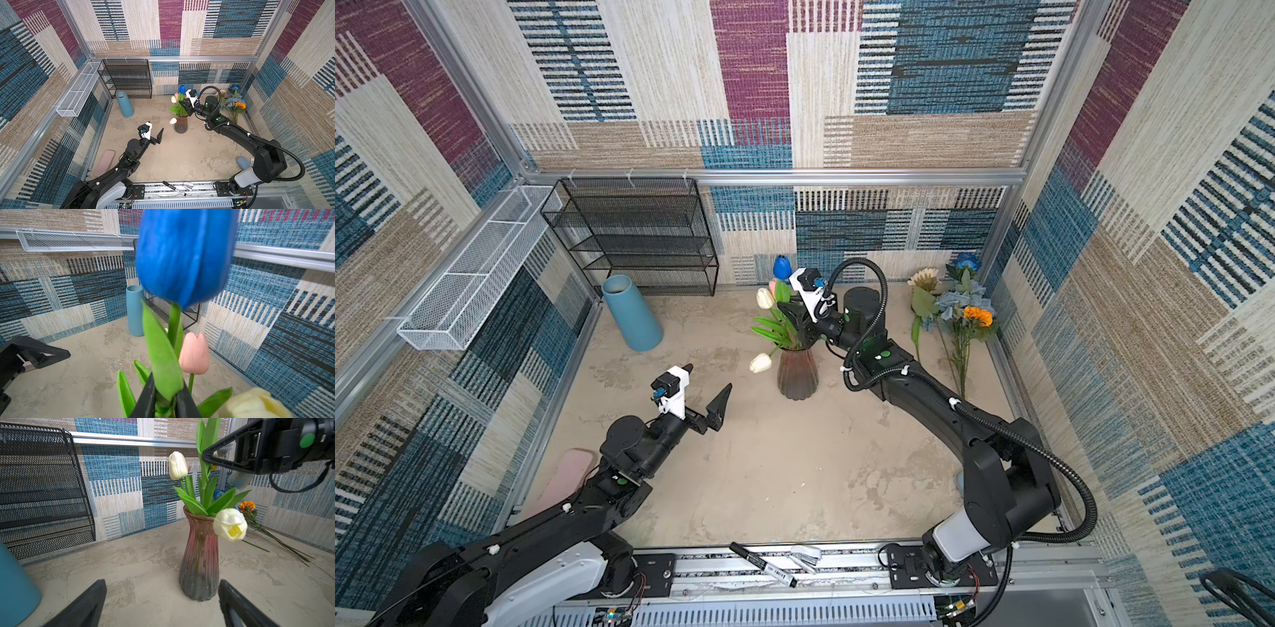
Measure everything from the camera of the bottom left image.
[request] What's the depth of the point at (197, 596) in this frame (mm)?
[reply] about 281 millimeters
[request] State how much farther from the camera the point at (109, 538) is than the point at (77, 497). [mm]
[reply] about 127 millimeters
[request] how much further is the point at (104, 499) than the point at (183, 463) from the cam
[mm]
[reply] about 308 millimeters
